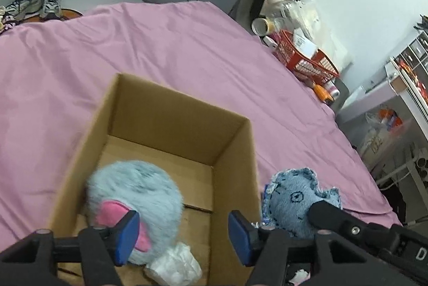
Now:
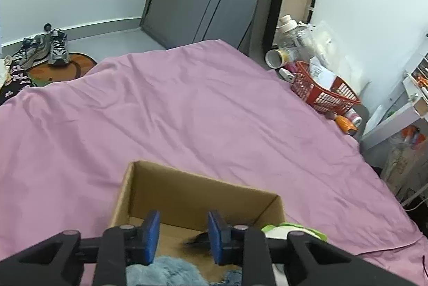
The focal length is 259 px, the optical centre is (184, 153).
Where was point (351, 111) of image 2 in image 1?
[331, 83]
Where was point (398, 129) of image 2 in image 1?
[374, 105]
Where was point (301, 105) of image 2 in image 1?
[280, 67]
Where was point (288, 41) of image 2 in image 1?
[275, 13]
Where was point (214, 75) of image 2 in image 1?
[200, 30]
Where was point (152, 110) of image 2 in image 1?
[138, 50]
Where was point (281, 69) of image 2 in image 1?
[265, 37]
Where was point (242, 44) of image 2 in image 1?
[231, 14]
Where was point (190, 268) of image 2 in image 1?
[161, 172]
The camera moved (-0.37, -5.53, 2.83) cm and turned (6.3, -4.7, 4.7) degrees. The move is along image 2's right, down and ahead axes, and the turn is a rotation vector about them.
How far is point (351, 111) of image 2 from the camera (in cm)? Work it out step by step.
In image 1: (331, 83)
Lens distortion: too large to triangulate
Depth by eye ≈ 66.7 cm
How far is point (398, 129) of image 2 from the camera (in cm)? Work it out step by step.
In image 1: (374, 105)
Lens distortion: too large to triangulate
Depth by eye ≈ 51.4 cm
